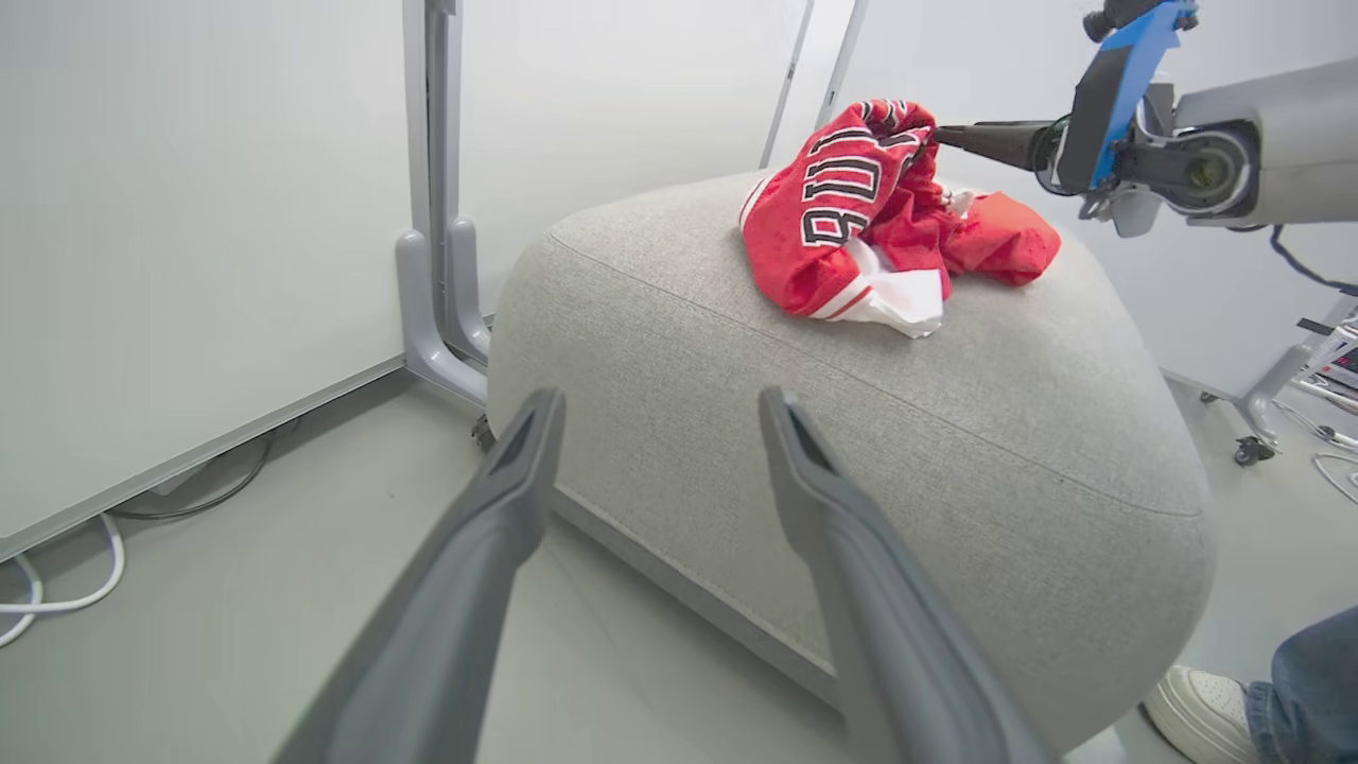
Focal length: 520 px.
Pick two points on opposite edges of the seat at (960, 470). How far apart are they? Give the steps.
True span ≈ 53.1 cm
Edge pixels: (490, 363), (1215, 528)
Apparent span = sqrt((1215 - 490)^2 + (528 - 363)^2) = 744 px
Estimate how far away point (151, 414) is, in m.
0.437
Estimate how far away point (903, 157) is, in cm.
32.9
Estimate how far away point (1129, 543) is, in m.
0.270
